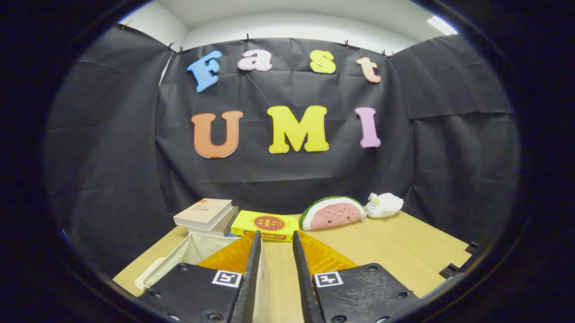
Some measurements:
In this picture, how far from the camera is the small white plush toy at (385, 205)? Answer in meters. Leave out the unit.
0.62
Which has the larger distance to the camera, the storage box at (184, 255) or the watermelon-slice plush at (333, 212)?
watermelon-slice plush
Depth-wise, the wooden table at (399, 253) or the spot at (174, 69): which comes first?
wooden table at (399, 253)
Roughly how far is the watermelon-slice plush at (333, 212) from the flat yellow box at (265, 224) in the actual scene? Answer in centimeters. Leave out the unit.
28
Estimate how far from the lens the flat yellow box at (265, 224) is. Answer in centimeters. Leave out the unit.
58
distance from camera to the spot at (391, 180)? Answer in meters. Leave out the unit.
0.97
